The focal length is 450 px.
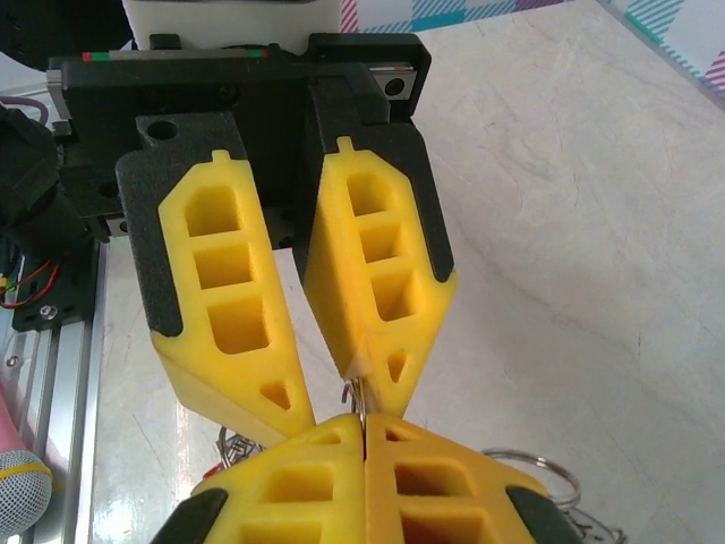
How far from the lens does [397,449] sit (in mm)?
74

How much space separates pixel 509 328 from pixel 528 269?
0.07 m

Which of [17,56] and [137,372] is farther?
[137,372]

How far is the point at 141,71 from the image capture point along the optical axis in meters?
0.10

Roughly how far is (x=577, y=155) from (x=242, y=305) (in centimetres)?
49.9

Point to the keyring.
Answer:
(358,394)

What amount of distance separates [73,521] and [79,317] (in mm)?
171

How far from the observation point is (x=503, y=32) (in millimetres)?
628

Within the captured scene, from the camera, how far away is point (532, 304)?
1.288 feet

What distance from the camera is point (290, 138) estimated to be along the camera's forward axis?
0.12 metres

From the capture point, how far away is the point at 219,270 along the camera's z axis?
9.2cm

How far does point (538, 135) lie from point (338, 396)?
373 millimetres

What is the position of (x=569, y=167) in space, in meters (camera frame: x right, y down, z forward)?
(0.230, -0.115, 0.479)

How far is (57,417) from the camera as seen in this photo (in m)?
0.36

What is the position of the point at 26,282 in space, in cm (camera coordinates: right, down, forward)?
(-31.4, 0.9, 41.9)

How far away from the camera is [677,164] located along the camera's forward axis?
0.47 meters

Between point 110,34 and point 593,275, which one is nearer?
point 110,34
